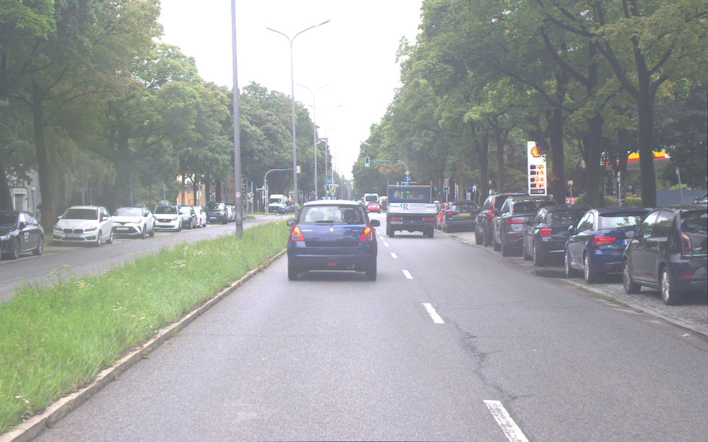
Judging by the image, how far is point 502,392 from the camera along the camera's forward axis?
10157 mm

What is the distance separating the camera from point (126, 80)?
57328mm

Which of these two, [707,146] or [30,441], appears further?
[707,146]

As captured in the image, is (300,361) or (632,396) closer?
(632,396)

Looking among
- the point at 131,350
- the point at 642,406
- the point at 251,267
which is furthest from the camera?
the point at 251,267

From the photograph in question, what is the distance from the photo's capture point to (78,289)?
598 inches

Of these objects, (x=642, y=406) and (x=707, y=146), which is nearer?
(x=642, y=406)

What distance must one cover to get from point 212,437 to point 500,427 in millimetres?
2005

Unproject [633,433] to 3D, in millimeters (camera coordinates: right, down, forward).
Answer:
(1906, 1461, 8555)

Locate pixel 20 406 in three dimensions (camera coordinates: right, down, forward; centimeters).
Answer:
(-210, 120, 802)

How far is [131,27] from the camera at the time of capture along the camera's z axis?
49.9 meters

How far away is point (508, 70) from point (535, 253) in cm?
793

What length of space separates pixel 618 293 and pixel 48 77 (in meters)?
34.0

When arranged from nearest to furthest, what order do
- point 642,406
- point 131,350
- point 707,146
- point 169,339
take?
point 642,406, point 131,350, point 169,339, point 707,146

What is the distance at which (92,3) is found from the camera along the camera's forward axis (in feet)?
129

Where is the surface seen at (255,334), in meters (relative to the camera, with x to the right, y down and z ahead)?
(-1.08, 1.33, 14.21)

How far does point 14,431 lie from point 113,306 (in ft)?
20.9

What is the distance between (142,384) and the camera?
10471 mm

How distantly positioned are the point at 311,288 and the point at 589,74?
24.2m

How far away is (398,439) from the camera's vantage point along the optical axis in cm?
801

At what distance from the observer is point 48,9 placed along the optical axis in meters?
36.8

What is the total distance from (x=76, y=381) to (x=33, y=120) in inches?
2206

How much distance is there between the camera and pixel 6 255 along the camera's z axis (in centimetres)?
3559
